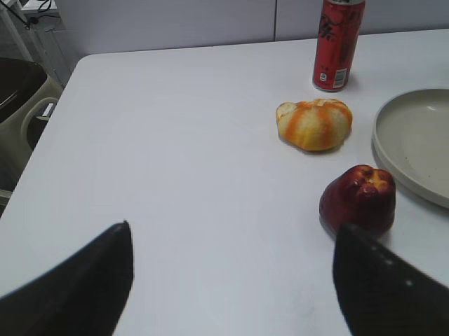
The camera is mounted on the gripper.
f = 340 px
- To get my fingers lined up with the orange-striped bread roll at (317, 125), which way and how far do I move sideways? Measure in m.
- Approximately 0.112 m to the right.
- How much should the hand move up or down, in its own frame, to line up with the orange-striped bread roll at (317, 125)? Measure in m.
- In the gripper's frame, the vertical correction needed to align with the orange-striped bread roll at (317, 125) is 0.047 m down.
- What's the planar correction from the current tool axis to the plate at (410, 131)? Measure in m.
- To center the plate at (410, 131) on the tool axis, the gripper moves 0.245 m to the right and 0.063 m down.
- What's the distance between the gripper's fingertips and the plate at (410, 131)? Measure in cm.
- About 43.1 cm from the plate at (410, 131).
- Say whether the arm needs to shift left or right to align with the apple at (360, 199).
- I'm going with right.
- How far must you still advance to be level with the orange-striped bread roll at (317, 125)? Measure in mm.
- The orange-striped bread roll at (317, 125) is 318 mm ahead.
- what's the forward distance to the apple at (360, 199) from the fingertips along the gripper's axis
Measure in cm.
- Close to 19.0 cm.
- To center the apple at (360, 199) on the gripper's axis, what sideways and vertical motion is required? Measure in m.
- Aligning the claw with the apple at (360, 199) in gripper coordinates takes 0.125 m to the right and 0.082 m down.
